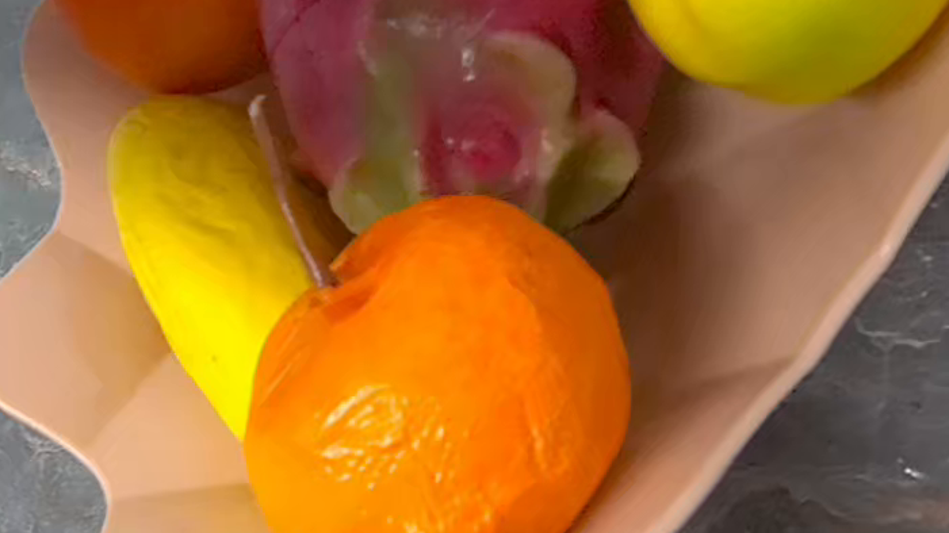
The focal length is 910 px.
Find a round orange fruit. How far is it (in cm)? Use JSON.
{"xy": [439, 418], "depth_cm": 11.8}
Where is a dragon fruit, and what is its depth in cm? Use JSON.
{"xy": [465, 62], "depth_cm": 15.3}
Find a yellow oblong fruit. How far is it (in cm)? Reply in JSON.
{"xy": [203, 232], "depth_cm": 19.8}
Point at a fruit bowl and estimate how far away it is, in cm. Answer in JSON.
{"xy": [781, 265], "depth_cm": 14.5}
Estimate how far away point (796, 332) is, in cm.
13.1
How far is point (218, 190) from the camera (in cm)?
20.3
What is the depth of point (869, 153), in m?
0.131
